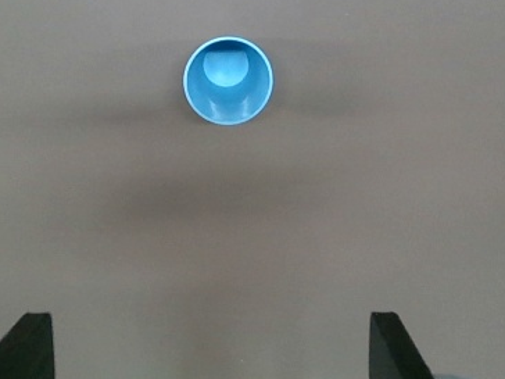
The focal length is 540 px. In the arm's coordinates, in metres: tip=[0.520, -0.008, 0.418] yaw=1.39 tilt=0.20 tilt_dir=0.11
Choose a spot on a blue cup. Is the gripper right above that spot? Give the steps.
Blue cup: at (229, 74)
Going straight down, the gripper lands at: (213, 71)
Offset right in the image ≈ 0.017 m
Offset up in the image ≈ -0.003 m
Image right, in the arm's axes = (cos(yaw), sin(yaw)) = (cos(1.39), sin(1.39)) = (0.180, 0.984)
Image up, in the arm's axes = (-sin(yaw), cos(yaw)) = (-0.984, 0.180)
Move = offset right · image right + offset up · image up = 0.017 · (0.180, 0.984) + (-0.003) · (-0.984, 0.180) = (0.006, 0.016) m
Target = tip + move = (0.520, -0.008) + (0.006, 0.016) = (0.526, 0.008) m
Length of the move = √(0.006² + 0.016²) = 0.017 m
Lined up (within 0.02 m)? 0.017 < 0.02, so yes
